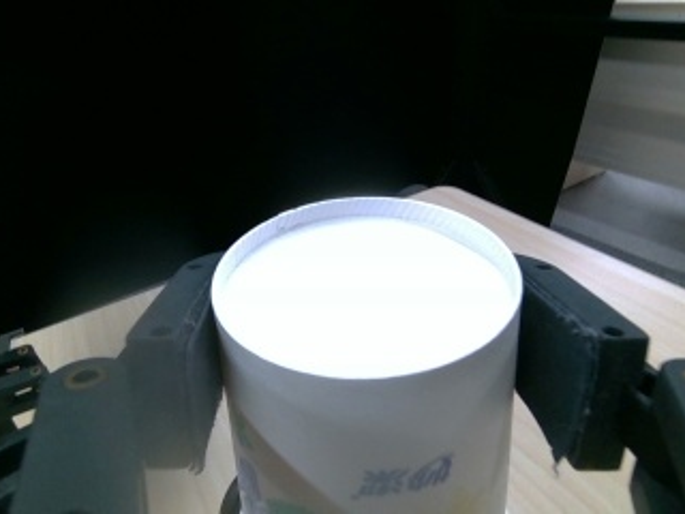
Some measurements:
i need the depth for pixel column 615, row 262 43.7 centimeters
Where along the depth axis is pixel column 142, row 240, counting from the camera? 101.7 centimeters
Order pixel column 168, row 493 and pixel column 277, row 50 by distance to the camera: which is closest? pixel column 168, row 493
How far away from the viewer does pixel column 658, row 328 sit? 36.3 centimeters
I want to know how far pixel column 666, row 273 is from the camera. 147.5 centimeters
